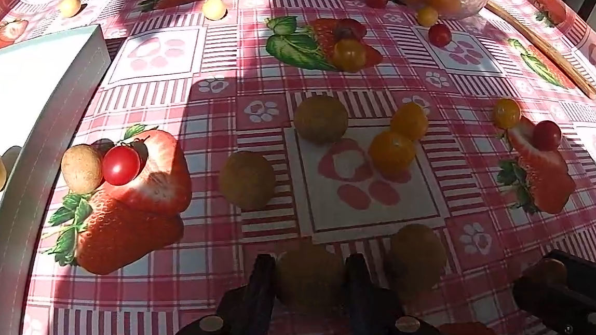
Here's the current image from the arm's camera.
Which is the more faraway one, the brown fruit at <308, 272> or the dull yellow-brown round fruit at <320, 117>?
The dull yellow-brown round fruit sits farther back.
What's the z-distance of the red cherry tomato at <121, 162> from the camera? [m]
Around 0.133 m.
The dull yellow-brown round fruit at <320, 117> — how wide is it in reality? [m]
Something like 0.027 m.
